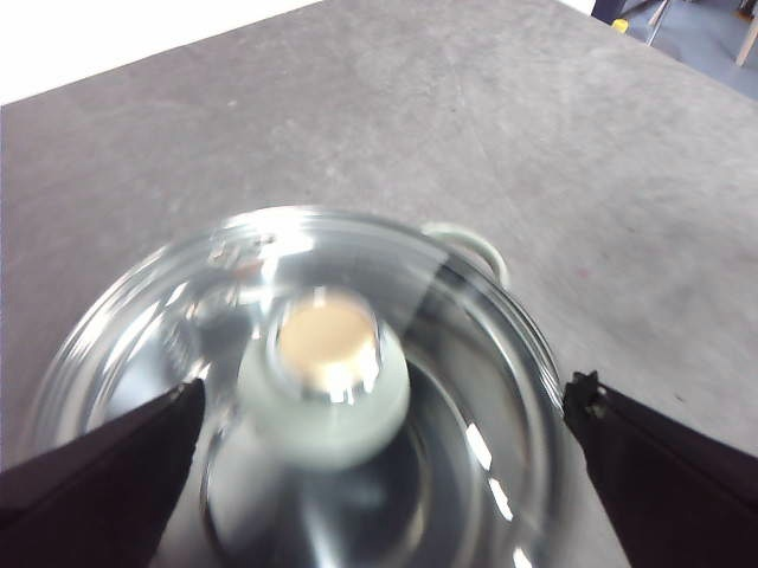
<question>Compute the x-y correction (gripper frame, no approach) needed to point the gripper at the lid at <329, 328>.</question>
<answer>left: 2.3 centimetres, down: 2.1 centimetres</answer>
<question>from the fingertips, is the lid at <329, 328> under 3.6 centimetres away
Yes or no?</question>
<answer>no</answer>
